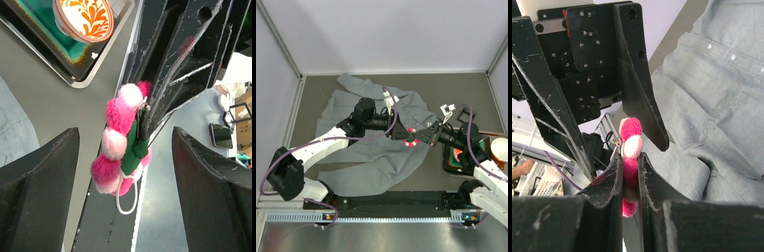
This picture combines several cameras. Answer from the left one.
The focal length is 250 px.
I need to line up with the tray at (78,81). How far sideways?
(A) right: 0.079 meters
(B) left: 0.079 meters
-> (B)
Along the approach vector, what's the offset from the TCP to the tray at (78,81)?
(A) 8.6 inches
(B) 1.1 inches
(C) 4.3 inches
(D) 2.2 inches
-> (A)
